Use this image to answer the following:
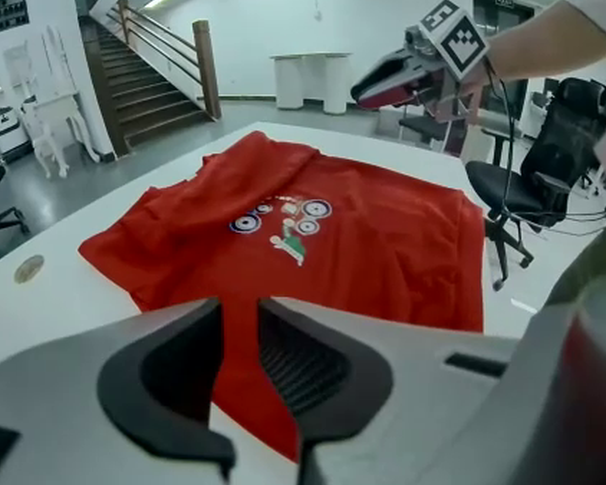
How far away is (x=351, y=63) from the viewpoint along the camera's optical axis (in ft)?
7.86

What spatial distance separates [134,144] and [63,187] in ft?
2.87

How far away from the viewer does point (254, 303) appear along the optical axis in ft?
0.66

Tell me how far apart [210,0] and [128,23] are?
1.59 m

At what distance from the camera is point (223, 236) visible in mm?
257

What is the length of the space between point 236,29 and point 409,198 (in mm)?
4206

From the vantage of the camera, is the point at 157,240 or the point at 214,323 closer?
the point at 214,323

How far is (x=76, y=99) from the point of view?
1016 mm

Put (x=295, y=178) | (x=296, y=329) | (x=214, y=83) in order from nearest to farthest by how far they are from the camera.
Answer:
1. (x=296, y=329)
2. (x=295, y=178)
3. (x=214, y=83)

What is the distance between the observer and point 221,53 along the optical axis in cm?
282.1

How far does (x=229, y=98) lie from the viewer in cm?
342.7

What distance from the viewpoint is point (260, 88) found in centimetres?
309.7

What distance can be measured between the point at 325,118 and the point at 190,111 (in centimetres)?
180.9

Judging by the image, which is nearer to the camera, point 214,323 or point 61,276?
point 214,323

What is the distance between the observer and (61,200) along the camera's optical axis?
3.241ft

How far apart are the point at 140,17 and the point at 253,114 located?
9.684 ft

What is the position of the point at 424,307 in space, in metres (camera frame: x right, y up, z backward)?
(0.112, -0.062, -0.201)

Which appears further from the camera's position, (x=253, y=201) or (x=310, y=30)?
(x=310, y=30)

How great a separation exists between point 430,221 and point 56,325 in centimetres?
47.1

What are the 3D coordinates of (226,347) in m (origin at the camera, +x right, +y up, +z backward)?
(-0.057, -0.088, -0.166)

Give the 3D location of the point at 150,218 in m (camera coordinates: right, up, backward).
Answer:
(-0.182, 0.023, -0.218)

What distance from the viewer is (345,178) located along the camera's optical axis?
0.36 metres

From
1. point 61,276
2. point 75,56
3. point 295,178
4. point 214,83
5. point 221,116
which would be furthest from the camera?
point 221,116
